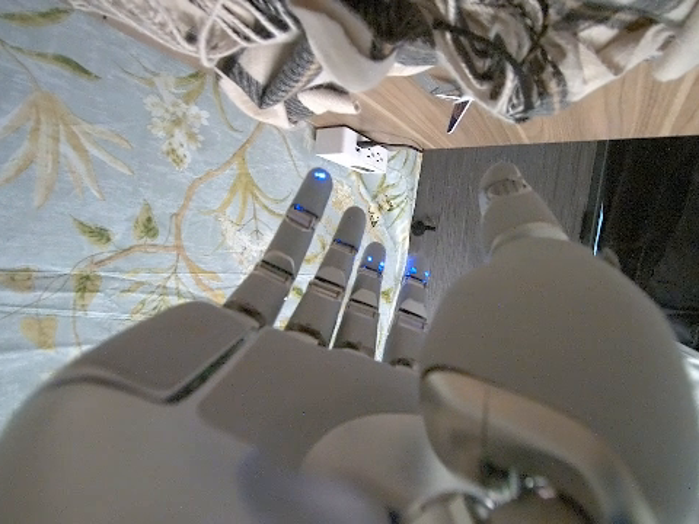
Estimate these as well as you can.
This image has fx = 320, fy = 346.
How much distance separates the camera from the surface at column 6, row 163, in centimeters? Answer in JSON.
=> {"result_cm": 34.3}
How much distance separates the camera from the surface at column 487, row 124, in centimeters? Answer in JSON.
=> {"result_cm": 46.2}
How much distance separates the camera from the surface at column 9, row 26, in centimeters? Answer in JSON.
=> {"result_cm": 33.7}
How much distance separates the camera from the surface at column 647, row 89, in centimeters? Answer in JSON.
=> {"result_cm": 30.4}
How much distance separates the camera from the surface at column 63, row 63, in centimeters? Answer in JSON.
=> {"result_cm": 36.4}
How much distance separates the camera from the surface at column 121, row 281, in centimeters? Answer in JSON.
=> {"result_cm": 41.8}
